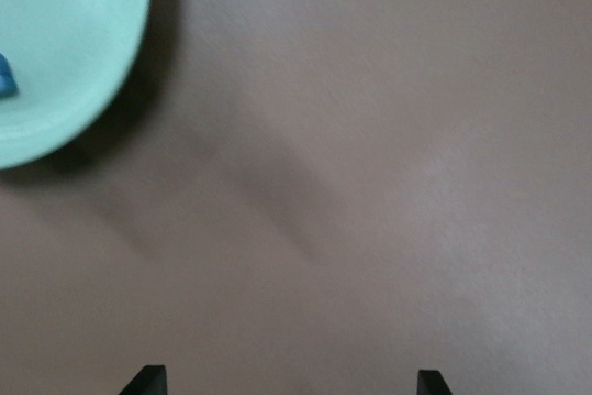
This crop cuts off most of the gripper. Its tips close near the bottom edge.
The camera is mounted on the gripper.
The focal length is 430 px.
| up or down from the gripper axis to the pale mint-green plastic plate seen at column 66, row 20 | up |
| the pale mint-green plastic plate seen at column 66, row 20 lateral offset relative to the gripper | left: 122 mm |
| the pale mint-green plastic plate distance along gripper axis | 70 mm |
